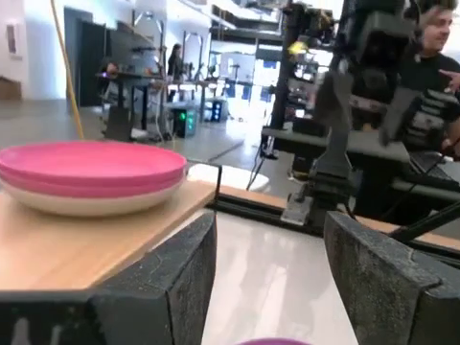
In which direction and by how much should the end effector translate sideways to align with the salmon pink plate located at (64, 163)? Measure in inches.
Left: 8.5 inches.

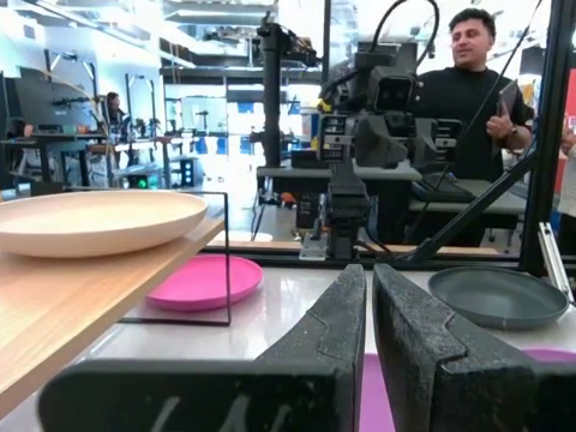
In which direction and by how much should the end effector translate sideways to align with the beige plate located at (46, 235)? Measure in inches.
Left: 9.0 inches.

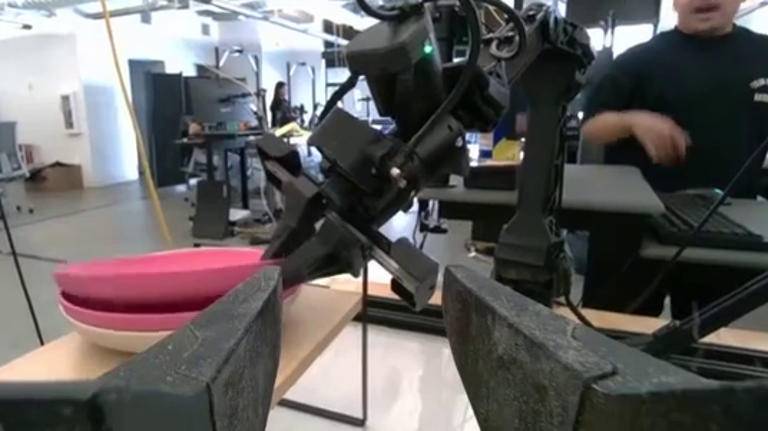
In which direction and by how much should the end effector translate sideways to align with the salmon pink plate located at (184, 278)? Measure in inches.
Left: 4.0 inches.

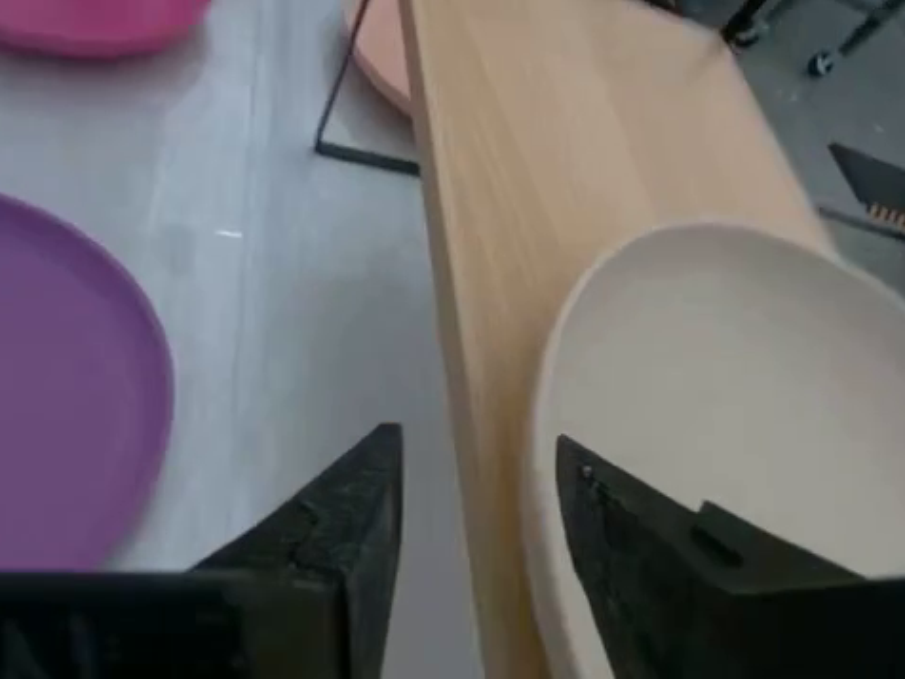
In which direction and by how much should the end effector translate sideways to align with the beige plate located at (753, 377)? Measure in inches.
Right: 3.8 inches.

